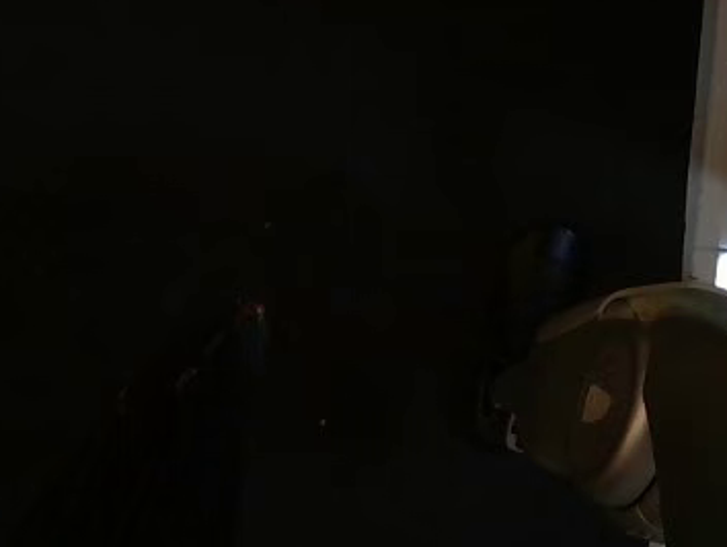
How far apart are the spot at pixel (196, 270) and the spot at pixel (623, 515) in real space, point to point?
Approximately 405 millimetres.
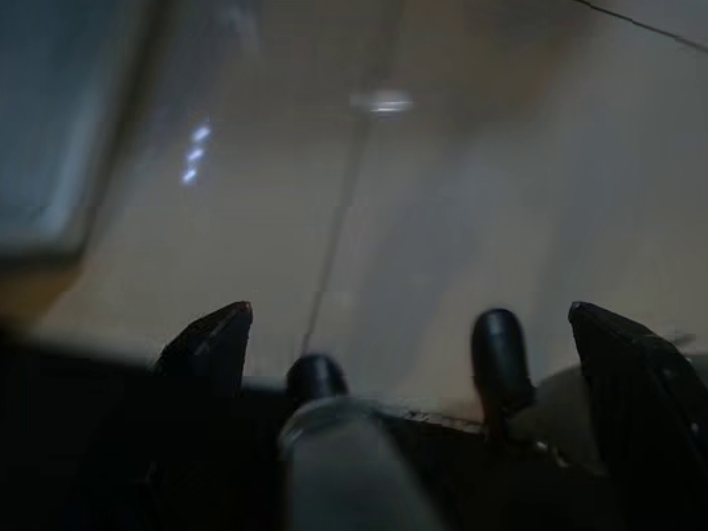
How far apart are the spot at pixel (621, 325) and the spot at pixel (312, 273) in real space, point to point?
Approximately 517 millimetres.
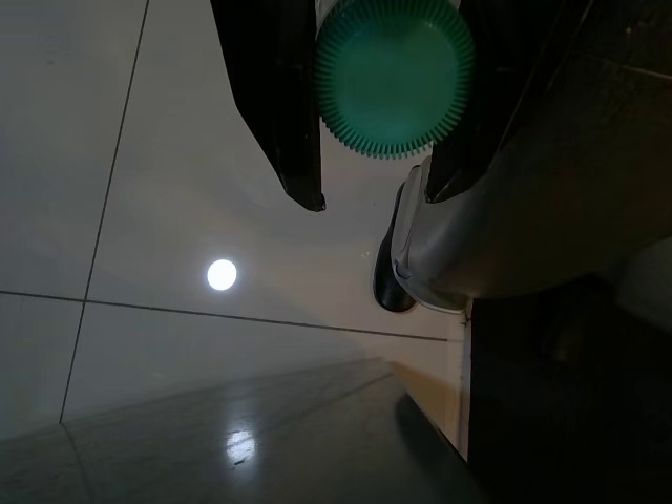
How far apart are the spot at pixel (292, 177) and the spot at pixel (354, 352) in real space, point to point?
Approximately 565 millimetres.
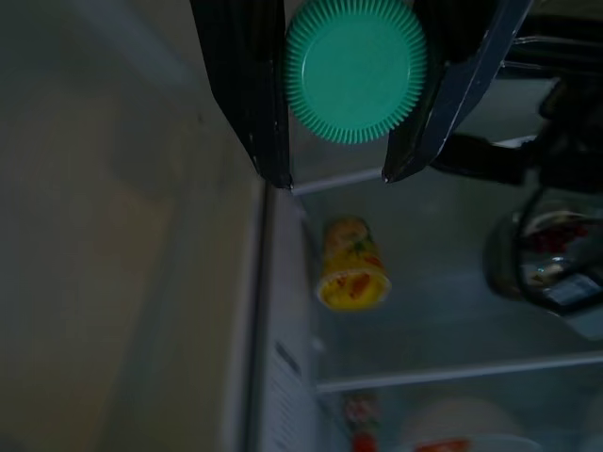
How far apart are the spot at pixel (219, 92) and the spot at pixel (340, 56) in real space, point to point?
Approximately 25 millimetres.
